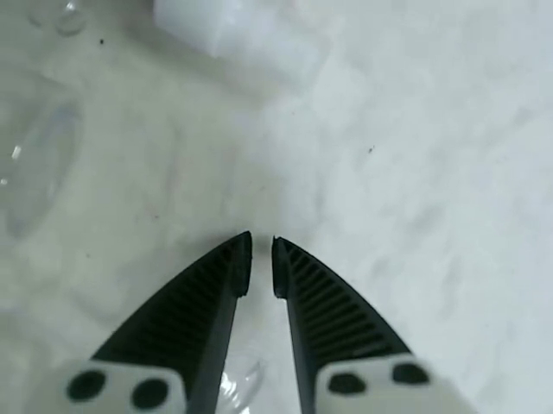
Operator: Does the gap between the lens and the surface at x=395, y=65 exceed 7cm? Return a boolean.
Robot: true
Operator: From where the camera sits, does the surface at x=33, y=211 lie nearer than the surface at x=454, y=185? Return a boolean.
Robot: true
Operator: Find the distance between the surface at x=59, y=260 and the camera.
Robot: 13.5cm
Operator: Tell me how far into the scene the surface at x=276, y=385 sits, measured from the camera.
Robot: 15.4cm
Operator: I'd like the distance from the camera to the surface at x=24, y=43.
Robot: 12.4cm
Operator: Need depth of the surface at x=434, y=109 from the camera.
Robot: 15.1cm
